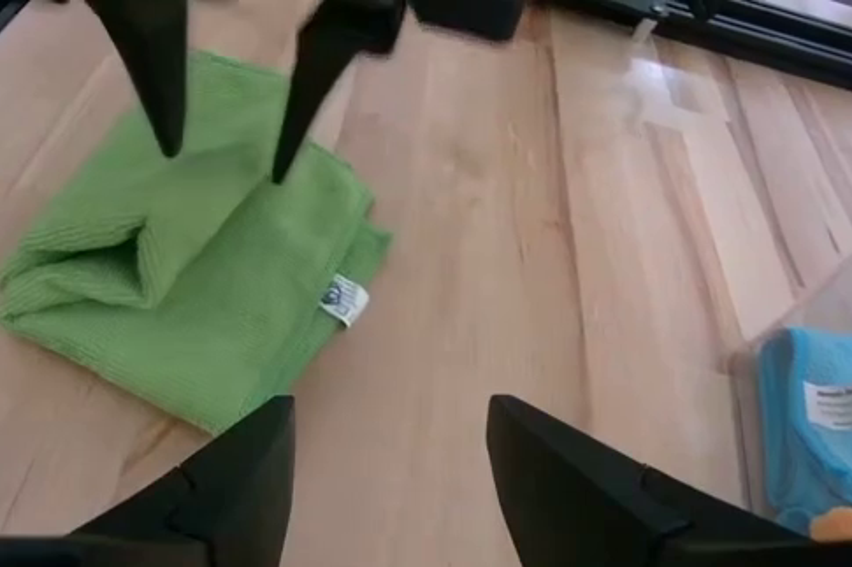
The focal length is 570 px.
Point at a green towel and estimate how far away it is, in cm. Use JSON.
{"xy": [169, 271], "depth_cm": 21.8}
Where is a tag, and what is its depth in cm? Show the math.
Location: (845, 406)
Endpoints: (844, 386), (848, 429)
Size in the image = √((848 − 844)² + (429 − 386)²) = 43 px
Actual size ≈ 1.9 cm
Depth = focal length × actual size / size in the image = 570 × 1.9 / 43 = 25.2 cm
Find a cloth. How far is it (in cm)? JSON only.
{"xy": [845, 523], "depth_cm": 19.8}
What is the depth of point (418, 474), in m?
0.220
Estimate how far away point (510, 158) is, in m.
0.340
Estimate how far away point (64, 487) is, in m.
0.190
